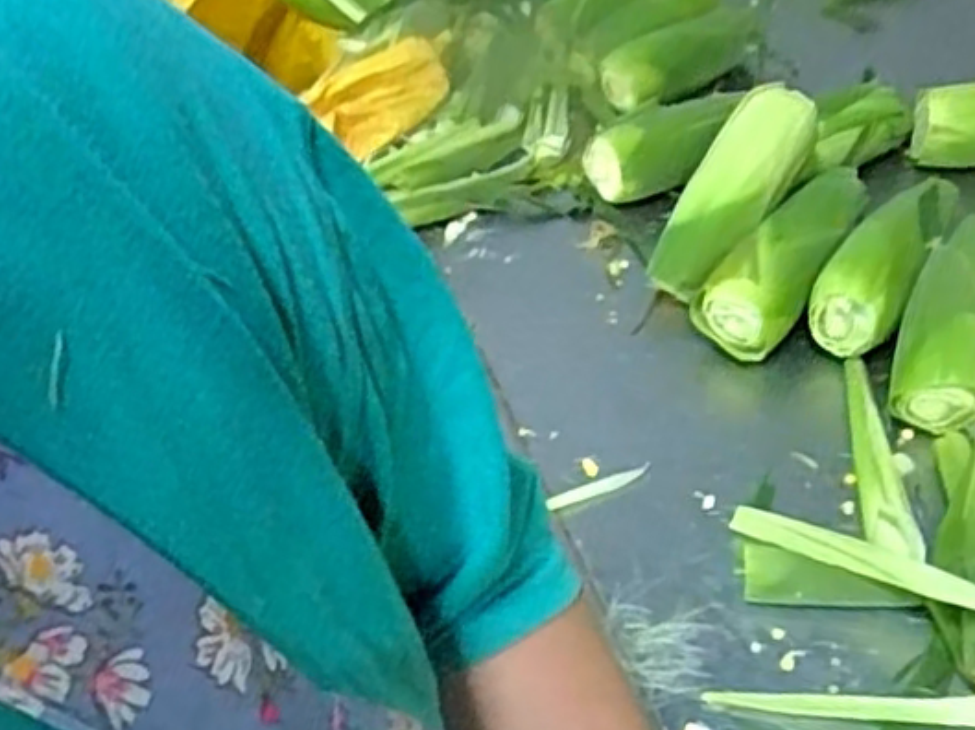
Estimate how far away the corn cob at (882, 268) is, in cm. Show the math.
Endpoints: (932, 178), (839, 359)
Actual size ≈ 15.7 cm
Size in the image = √((932 − 839)² + (359 − 178)²) = 203 px
Focal length ≈ 1080 px
Depth = focal length × actual size ÷ size in the image = 1080 × 15.7 ÷ 203 = 83.5 cm
